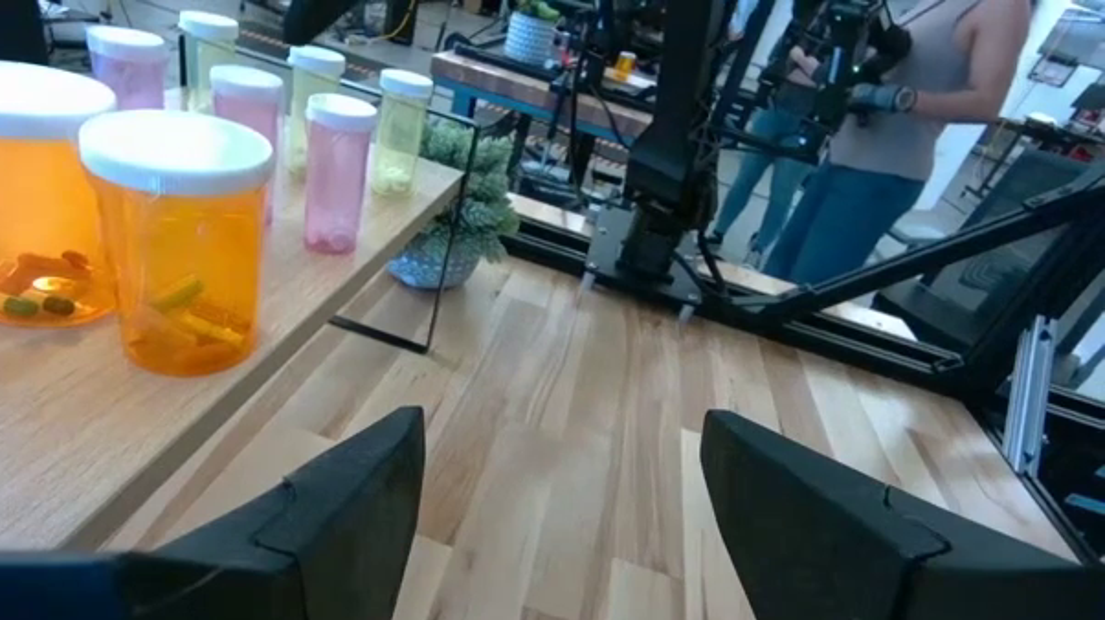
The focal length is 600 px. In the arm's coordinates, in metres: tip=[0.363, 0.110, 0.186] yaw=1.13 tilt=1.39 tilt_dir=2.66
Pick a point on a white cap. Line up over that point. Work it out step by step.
White cap: at (164, 153)
Where the gripper would land: below the image
Gap right in the image ≈ -0.105 m
Gap up in the image ≈ 0.065 m
Image right, in the arm's axes = (cos(yaw), sin(yaw)) = (cos(1.13), sin(1.13)) = (0.427, 0.904)
Image up, in the arm's axes = (-sin(yaw), cos(yaw)) = (-0.904, 0.427)
Move = gap right · image right + gap up · image up = -0.105 · (0.427, 0.904) + 0.065 · (-0.904, 0.427) = (-0.104, -0.067) m
New position = tip + move = (0.363, 0.110) + (-0.104, -0.067) = (0.259, 0.043) m
Distance to move = √((-0.104)² + (-0.067)²) = 0.124 m
Lined up before moving (within 0.02 m)? 0.124 ≥ 0.02, so no
